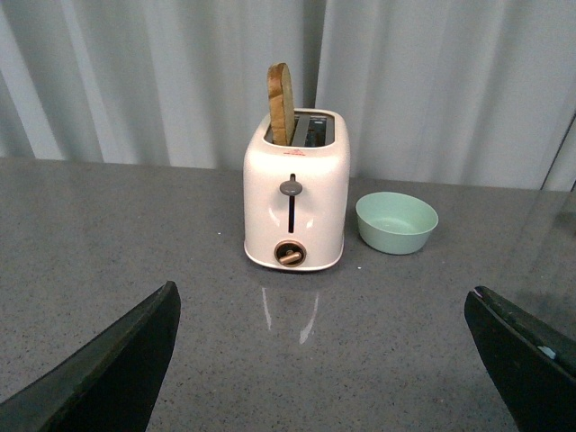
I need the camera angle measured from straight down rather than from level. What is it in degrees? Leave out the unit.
60

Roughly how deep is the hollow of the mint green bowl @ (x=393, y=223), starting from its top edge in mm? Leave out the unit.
42

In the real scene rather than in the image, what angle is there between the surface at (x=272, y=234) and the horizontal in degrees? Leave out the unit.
89

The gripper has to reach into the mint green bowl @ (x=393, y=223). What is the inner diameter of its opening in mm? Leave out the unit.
119

